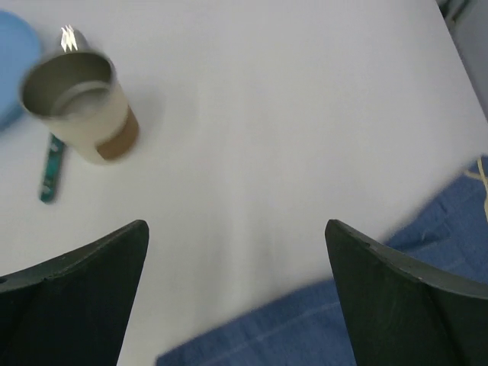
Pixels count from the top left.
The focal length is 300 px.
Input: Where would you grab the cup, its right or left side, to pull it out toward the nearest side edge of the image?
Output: Left
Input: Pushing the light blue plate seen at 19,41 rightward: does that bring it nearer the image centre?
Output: Yes
